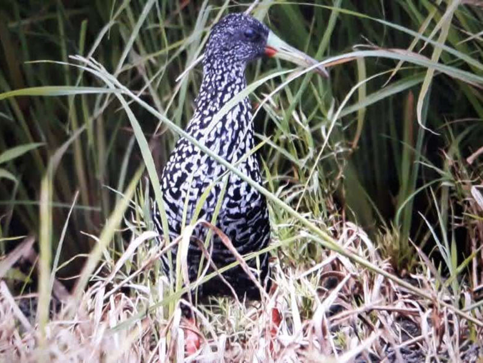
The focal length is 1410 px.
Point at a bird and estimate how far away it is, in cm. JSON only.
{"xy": [235, 150], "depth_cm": 91.5}
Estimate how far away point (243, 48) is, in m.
0.95
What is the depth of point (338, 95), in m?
1.03
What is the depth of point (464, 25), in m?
0.97
